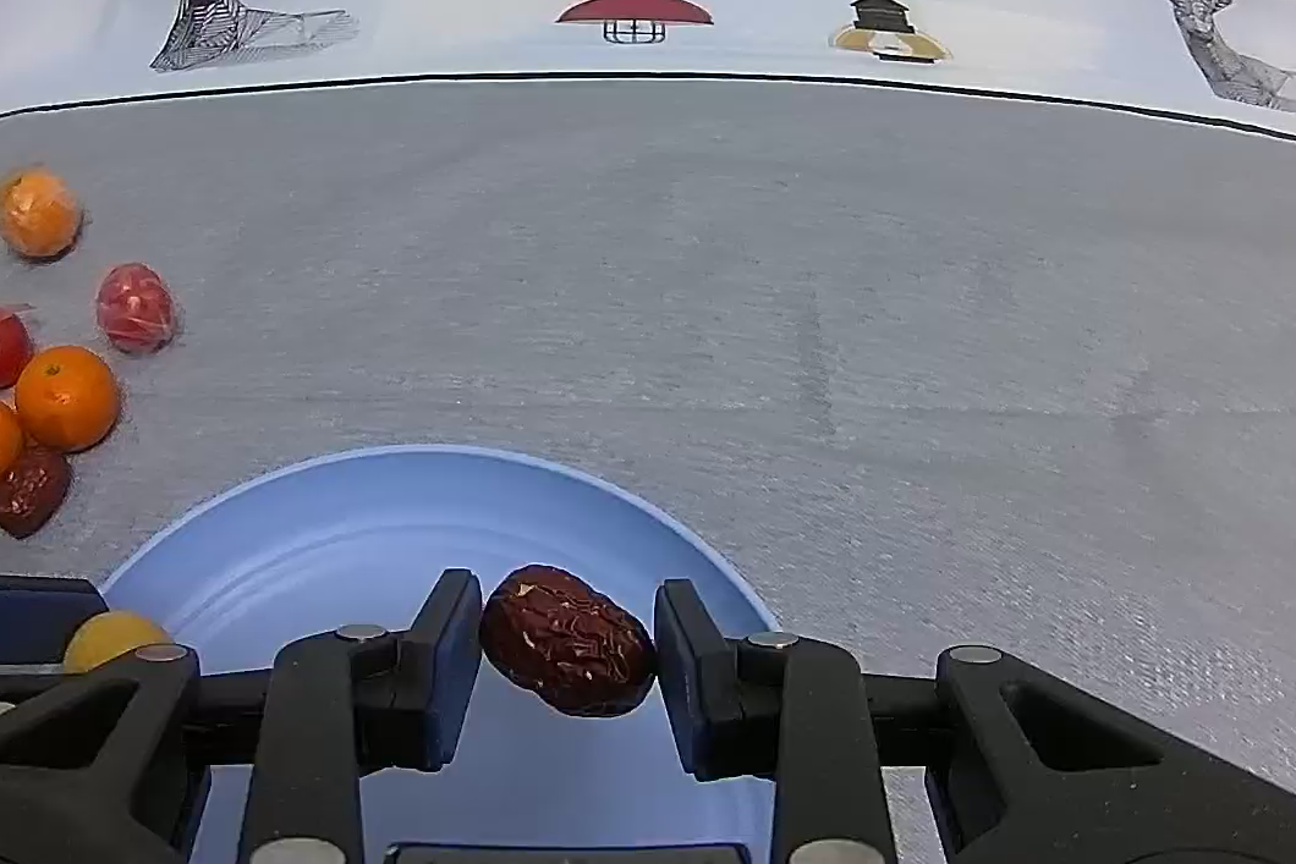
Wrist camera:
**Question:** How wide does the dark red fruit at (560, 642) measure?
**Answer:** 1.8 cm

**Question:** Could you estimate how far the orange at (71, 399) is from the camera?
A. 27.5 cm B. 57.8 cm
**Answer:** A

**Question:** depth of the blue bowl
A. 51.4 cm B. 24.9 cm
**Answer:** B

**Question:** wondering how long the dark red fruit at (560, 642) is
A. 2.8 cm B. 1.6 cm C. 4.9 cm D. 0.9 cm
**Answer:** A

